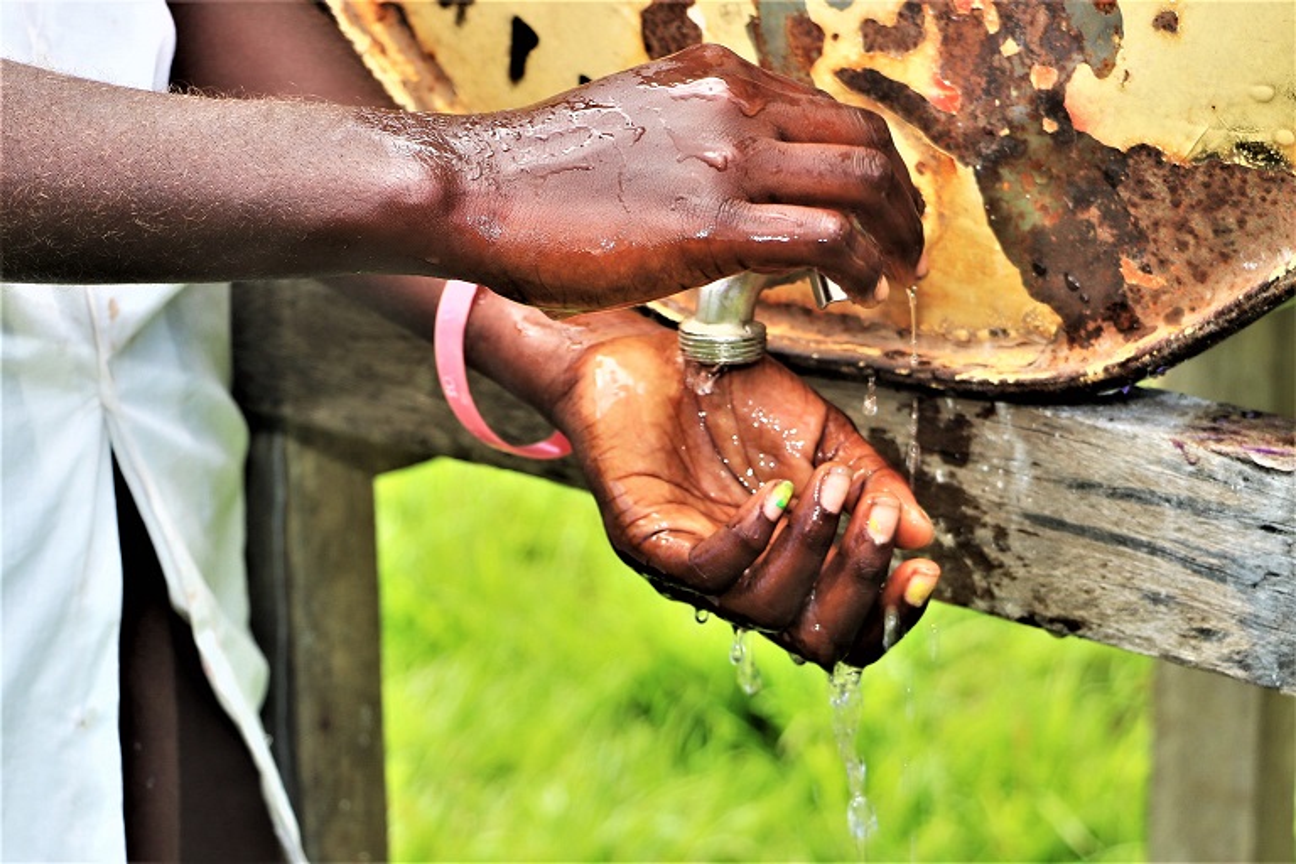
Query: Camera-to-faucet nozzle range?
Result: Roughly 63 cm.
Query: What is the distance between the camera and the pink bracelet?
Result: Roughly 70 cm.
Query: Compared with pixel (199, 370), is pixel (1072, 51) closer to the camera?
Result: Yes.
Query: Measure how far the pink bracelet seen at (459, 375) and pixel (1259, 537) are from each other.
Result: Roughly 26 cm.
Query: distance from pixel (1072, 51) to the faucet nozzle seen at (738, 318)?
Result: Roughly 12 cm.
